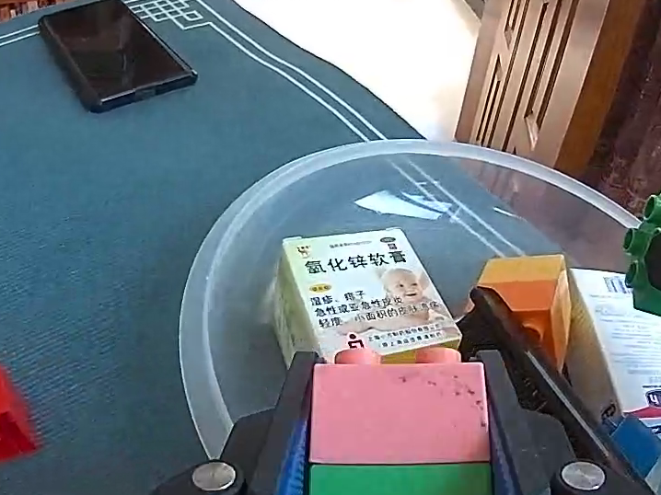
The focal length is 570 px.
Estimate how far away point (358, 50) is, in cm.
235.5
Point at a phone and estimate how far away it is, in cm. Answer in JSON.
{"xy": [116, 66], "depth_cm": 33.4}
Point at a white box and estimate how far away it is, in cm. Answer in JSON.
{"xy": [641, 365], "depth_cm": 19.9}
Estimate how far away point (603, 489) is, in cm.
7.2
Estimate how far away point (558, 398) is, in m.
0.155
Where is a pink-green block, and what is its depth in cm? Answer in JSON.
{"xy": [401, 471], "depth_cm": 9.1}
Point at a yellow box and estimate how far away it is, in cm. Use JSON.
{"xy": [355, 292], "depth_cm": 17.3}
